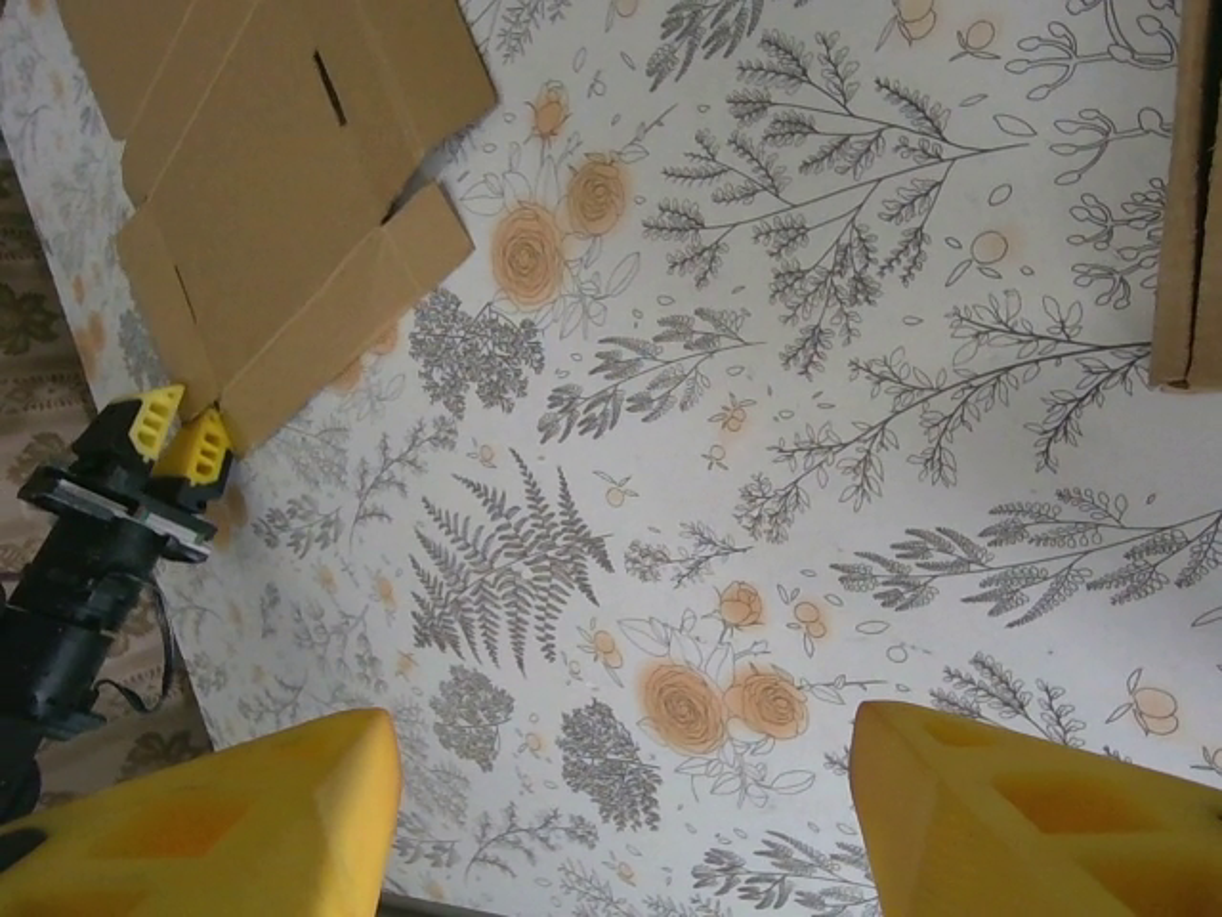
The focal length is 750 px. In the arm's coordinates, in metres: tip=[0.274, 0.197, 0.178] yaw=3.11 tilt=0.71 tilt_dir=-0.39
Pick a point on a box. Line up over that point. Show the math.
Box: at (289, 155)
Where the gripper would land: (969, 483)
Error right in the picture ≈ -0.321 m
Error up in the picture ≈ 0.129 m
Picture right, in the arm's axes = (cos(yaw), sin(yaw)) = (cos(3.11), sin(3.11)) = (-1.000, 0.032)
Picture up, in the arm's axes = (-sin(yaw), cos(yaw)) = (-0.032, -1.000)
Move = error right × picture right + error up × picture up = -0.321 × (-1.000, 0.032) + 0.129 × (-0.032, -1.000) = (0.317, -0.139) m
Target = tip + move = (0.274, 0.197) + (0.317, -0.139) = (0.591, 0.058) m
Distance to move = √(0.317² + (-0.139)²) = 0.346 m
Lined up to begin with (within 0.02 m)? 0.346 ≥ 0.02, so no
